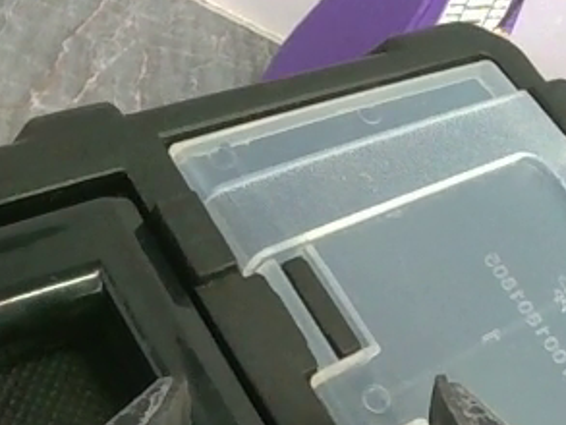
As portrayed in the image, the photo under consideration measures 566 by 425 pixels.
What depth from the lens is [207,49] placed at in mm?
489

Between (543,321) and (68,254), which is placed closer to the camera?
(68,254)

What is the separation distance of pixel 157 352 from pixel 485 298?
0.243ft

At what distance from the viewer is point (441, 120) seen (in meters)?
0.211

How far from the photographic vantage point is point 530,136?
216 millimetres

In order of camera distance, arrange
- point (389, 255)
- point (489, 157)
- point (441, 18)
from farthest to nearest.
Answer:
point (441, 18), point (489, 157), point (389, 255)

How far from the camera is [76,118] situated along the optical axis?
7.24 inches

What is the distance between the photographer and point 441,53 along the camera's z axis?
22.4 centimetres

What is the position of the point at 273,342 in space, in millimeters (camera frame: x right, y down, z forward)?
(-2, 26, 162)

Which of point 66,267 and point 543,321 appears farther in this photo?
point 543,321

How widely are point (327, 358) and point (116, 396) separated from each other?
0.137 ft

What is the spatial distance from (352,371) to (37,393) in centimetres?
6.0

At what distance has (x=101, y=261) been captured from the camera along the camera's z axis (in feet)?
0.538

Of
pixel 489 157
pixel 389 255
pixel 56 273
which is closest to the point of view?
pixel 56 273

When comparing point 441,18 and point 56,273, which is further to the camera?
point 441,18

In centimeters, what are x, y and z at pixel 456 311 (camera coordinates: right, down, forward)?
(3.8, 2.2, 17.9)

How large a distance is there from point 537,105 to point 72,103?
0.906 feet

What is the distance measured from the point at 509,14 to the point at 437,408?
0.274m

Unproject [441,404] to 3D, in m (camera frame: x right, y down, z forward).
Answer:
(0.025, 0.031, 0.130)

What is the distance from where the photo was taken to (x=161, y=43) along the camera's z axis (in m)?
0.479

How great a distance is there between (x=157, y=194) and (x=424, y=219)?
0.197 feet

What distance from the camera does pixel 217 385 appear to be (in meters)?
0.153

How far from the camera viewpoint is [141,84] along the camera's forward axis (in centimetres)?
45.9
